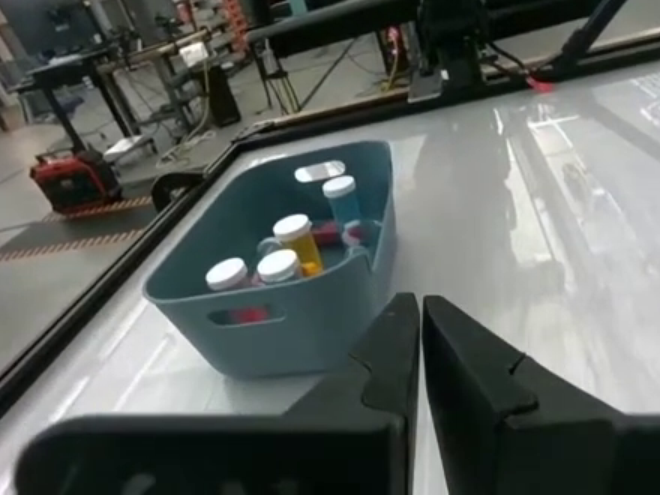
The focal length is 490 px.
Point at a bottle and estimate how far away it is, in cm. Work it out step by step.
Location: (339, 194)
Edge pixels: (335, 178), (354, 221)
Span in pixels = sqrt((354 - 335)^2 + (221 - 178)^2) = 47 px
Real span: about 3.9 cm
Depth = focal length * real span / span in pixels = 490 * 3.9 / 47 = 40.7 cm
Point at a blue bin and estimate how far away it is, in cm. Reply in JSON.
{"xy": [323, 308], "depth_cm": 28.9}
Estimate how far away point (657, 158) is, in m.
0.412
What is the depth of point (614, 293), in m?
0.307
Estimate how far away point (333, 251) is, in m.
0.416
